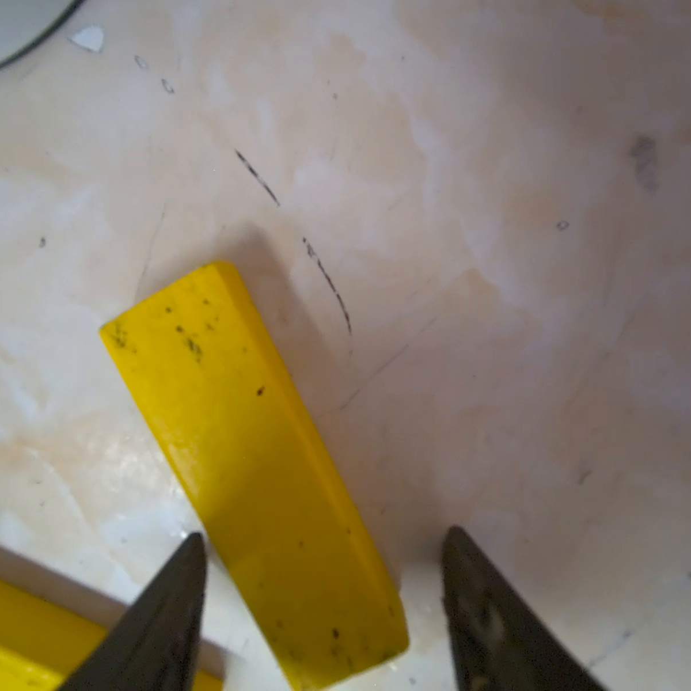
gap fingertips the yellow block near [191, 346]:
0.057 m
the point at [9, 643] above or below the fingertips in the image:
below
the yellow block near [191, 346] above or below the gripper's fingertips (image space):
above
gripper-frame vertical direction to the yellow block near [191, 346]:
up
